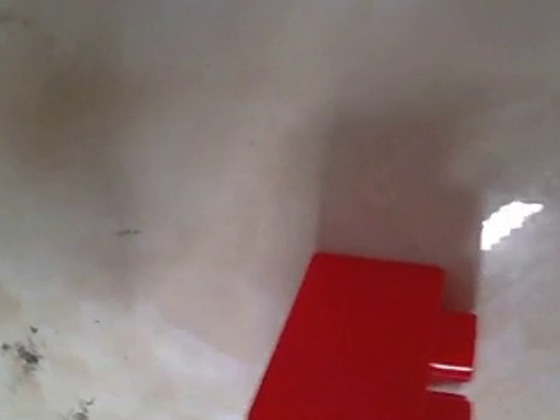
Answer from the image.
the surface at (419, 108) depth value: 0.085 m
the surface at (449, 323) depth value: 0.095 m
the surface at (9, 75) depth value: 0.100 m
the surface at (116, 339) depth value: 0.123 m
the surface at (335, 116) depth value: 0.089 m
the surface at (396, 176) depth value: 0.091 m
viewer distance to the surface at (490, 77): 0.080 m
